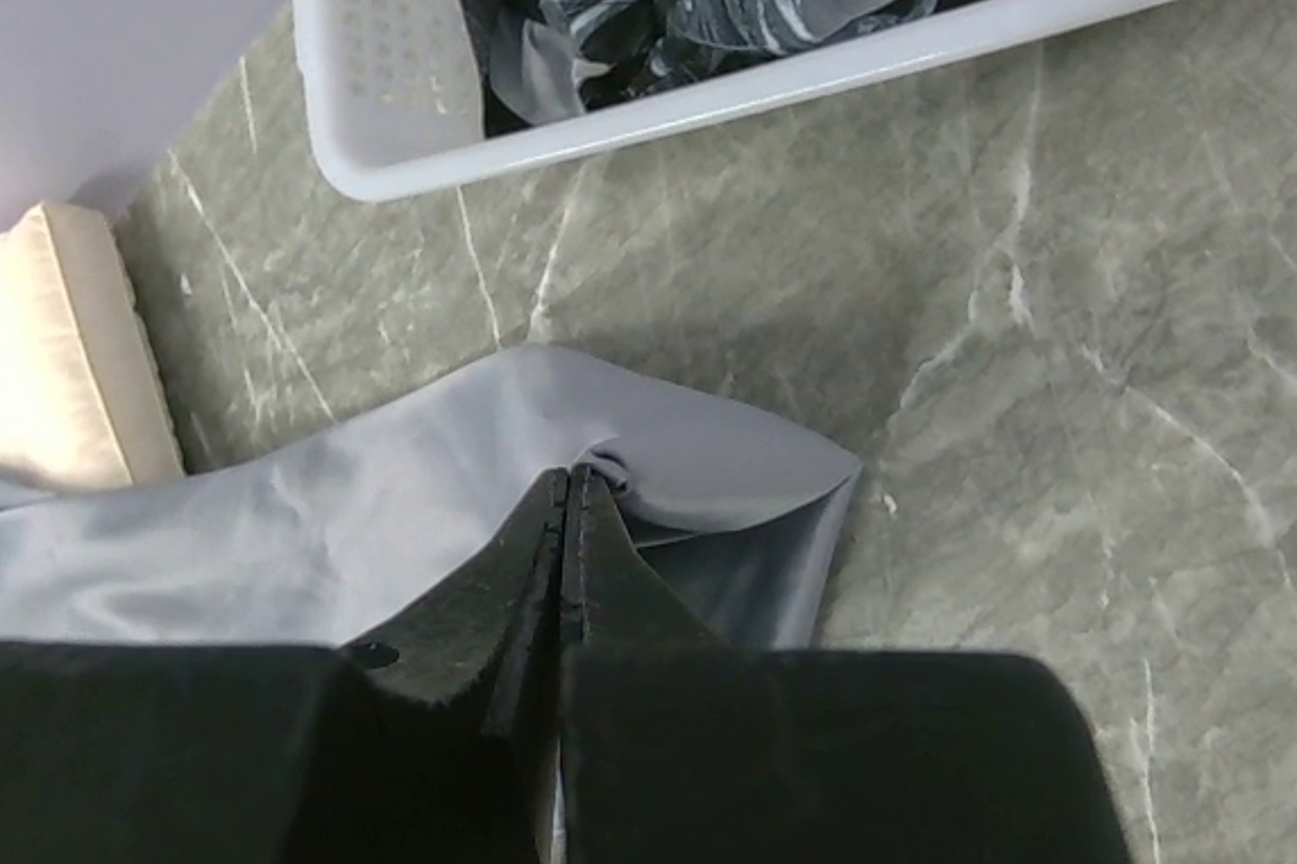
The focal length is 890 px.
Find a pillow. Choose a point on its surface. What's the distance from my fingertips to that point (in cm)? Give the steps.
Where the fingertips would meet: at (571, 492), depth ~ 14.9 cm
Pillow: at (32, 384), depth ~ 54.7 cm
Ahead = object depth - fingertip depth = 54.7 - 14.9 = 39.8 cm
Right of the fingertips ~ -34.8 cm
Down from the fingertips ~ -1.6 cm
Total distance = sqrt(ahead**2 + right**2 + down**2) = sqrt(39.8**2 + (-34.8)**2 + (-1.6)**2) = 52.9 cm
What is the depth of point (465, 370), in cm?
44.7
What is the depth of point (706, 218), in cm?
39.3
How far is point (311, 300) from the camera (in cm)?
52.9
